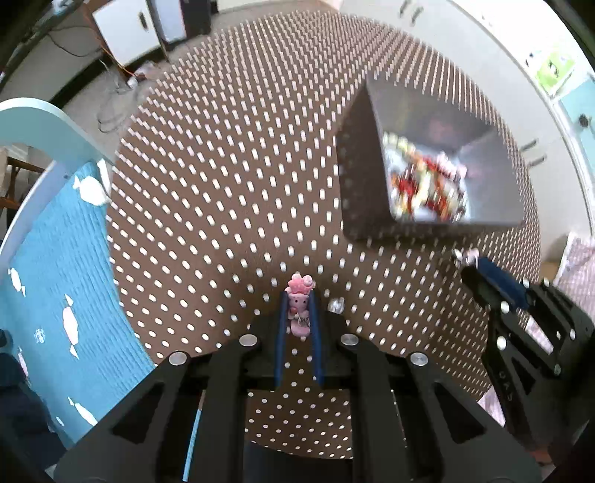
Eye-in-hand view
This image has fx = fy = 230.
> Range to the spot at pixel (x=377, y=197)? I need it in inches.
4.3
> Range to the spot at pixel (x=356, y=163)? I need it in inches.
5.4
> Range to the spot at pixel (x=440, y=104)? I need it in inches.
4.7
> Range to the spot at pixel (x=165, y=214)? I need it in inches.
5.8
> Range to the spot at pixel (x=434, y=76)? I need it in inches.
8.6
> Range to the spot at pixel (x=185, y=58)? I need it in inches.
6.7
